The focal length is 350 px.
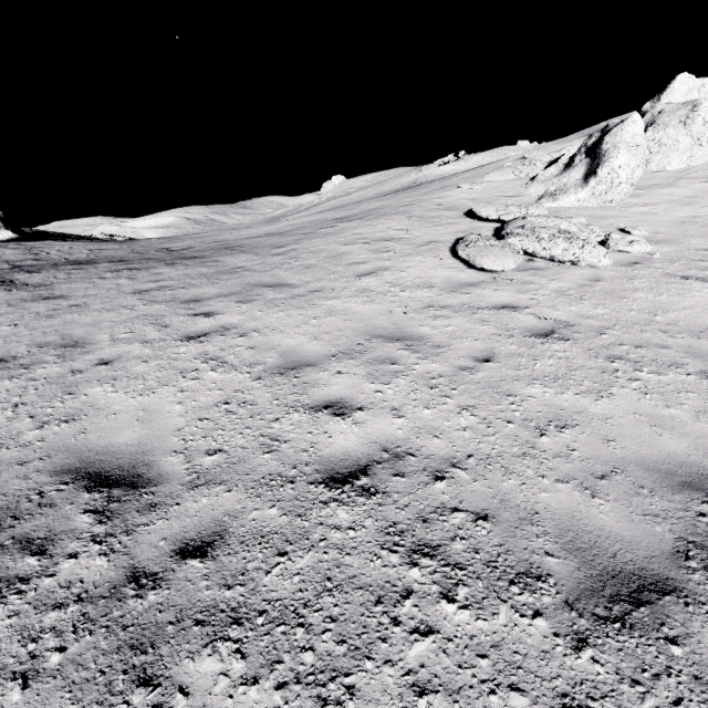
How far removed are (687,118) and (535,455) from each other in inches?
638

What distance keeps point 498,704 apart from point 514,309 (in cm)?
577

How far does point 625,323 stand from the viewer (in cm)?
586

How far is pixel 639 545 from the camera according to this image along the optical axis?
2.66 meters

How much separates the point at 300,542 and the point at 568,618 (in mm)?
1886

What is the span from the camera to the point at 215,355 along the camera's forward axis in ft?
18.4

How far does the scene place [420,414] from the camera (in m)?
4.15

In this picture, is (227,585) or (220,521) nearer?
(227,585)

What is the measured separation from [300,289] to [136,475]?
17.6 ft

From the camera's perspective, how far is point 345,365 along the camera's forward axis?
202 inches

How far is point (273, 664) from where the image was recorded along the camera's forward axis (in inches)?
83.4

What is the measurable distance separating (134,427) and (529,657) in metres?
4.33

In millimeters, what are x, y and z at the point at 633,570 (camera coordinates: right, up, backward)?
(1974, -1529, -2502)

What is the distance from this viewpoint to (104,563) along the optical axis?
8.99 feet

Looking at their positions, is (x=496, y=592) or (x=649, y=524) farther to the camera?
(x=649, y=524)

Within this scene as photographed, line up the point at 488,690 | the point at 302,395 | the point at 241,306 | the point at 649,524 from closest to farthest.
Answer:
the point at 488,690, the point at 649,524, the point at 302,395, the point at 241,306

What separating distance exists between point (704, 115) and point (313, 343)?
1631cm

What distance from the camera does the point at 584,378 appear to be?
4.57m

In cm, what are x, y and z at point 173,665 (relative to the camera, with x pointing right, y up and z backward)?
(-109, -188, -214)

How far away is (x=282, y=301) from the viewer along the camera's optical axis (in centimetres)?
743

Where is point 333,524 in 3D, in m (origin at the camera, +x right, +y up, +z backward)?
(-0.17, -1.42, -2.95)

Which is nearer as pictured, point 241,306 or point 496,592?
point 496,592

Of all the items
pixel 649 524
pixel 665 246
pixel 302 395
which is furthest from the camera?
pixel 665 246
